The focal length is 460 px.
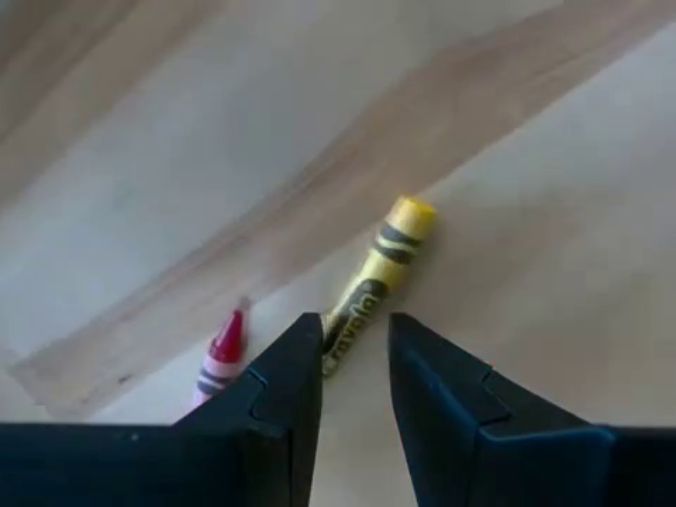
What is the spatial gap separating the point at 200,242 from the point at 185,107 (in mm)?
31

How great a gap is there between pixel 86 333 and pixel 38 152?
0.05 metres

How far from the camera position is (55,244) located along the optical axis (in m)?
0.11

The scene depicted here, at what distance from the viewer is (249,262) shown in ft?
0.36

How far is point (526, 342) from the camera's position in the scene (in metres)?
0.11

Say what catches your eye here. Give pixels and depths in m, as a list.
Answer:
- red crayon (220, 354): 0.116 m
- yellow crayon (385, 261): 0.104 m

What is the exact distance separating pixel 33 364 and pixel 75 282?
3.2 cm

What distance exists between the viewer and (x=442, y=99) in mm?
95

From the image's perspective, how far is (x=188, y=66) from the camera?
96 mm

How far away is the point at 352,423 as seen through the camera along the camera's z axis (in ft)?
0.40

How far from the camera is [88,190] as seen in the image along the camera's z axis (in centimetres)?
10.7

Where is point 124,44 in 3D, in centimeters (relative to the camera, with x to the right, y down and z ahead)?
(-4.6, -4.5, 9.6)

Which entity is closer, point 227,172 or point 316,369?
point 316,369

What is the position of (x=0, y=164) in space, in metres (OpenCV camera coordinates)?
(-0.082, -0.022, 0.107)

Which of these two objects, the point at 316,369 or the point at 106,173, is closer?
the point at 316,369

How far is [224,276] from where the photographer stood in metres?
0.11

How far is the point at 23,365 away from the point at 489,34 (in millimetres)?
145
